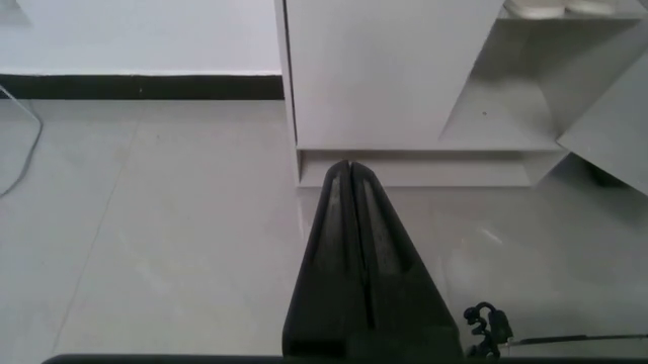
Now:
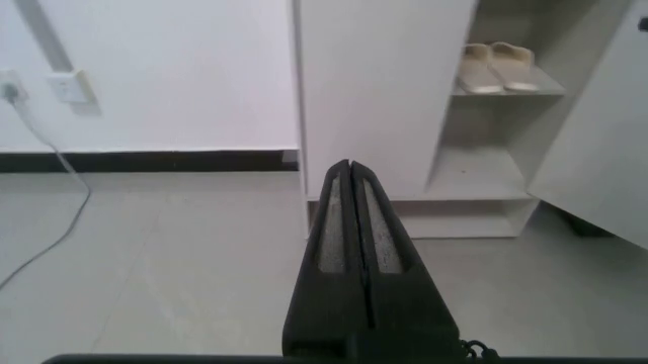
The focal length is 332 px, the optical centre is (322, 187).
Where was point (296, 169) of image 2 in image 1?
[283, 101]
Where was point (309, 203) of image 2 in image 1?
[299, 152]
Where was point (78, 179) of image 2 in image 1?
[25, 109]
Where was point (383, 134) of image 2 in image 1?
[395, 73]
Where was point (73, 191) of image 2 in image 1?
[21, 123]
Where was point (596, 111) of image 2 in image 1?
out of view
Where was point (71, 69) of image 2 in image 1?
out of view
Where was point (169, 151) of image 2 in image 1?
[130, 75]
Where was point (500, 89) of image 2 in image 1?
[560, 12]
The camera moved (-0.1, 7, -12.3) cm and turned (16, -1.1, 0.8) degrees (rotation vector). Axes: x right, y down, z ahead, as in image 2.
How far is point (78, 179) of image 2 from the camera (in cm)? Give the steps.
Same point in image 1: (25, 109)
Lens distortion: small
Without the rotation = (25, 109) rotated by (-16, 1.1, -0.8) degrees = (43, 208)
Shift in x = 43 − 78 = -35 px
Pixels from centre = 43 − 322 = -279 px
Depth = (focal length × move right − pixels from centre × move ahead) ÷ shift = (332 × (-0.1) − (-279) × (-12.3)) ÷ (-35) = (-33.2 − 3431.7) ÷ (-35) = -3464.9 ÷ (-35) = 99.0 cm
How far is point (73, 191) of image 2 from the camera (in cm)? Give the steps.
Same point in image 1: (21, 123)
Lens distortion: small
Without the rotation = (21, 123) rotated by (-16, 1.1, -0.8) degrees = (36, 221)
Shift in x = 36 − 73 = -37 px
Pixels from centre = 36 − 322 = -286 px
Depth = (focal length × move right − pixels from centre × move ahead) ÷ shift = (332 × (-0.1) − (-286) × (-12.3)) ÷ (-37) = (-33.2 − 3517.8) ÷ (-37) = -3551 ÷ (-37) = 96.0 cm
